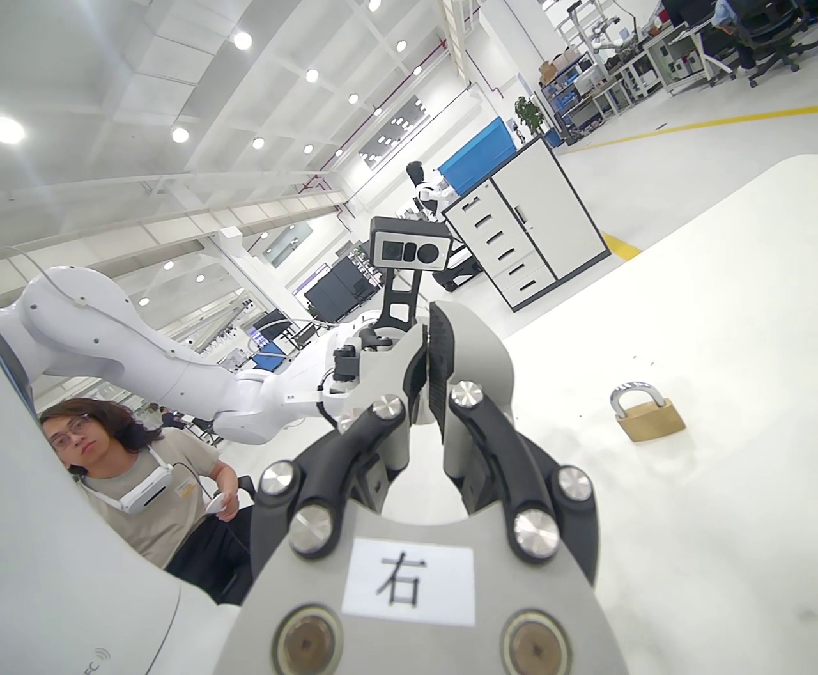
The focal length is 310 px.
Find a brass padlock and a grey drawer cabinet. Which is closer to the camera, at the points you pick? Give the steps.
Brass padlock: pixel (647, 416), depth ≈ 23.9 cm
Grey drawer cabinet: pixel (523, 236), depth ≈ 162.1 cm
Comparison: 23.9 < 162.1
Answer: brass padlock
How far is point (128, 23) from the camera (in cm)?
216.6
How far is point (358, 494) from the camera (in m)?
0.073
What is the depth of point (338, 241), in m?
5.534
